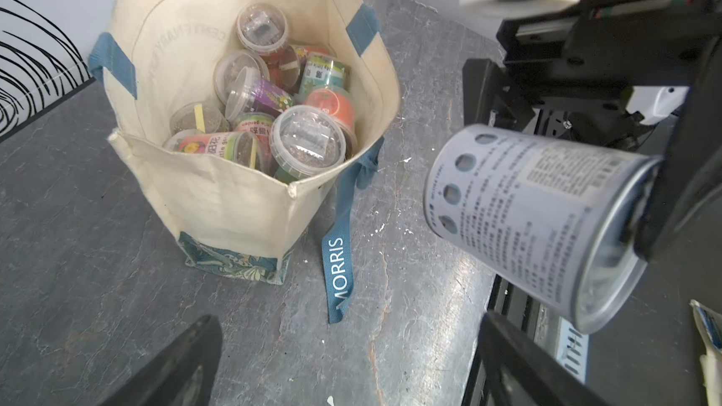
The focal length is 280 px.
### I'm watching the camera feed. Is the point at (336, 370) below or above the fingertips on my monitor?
below

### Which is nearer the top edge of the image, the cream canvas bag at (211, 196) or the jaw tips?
the cream canvas bag at (211, 196)

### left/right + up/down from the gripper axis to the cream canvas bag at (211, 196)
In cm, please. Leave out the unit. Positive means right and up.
-10.8, -3.1

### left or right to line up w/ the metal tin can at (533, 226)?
right

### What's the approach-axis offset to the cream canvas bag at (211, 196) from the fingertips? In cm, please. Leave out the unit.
12.5

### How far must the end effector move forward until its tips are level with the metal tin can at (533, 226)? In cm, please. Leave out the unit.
3.0

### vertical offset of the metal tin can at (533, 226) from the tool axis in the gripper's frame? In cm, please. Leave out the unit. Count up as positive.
1.5

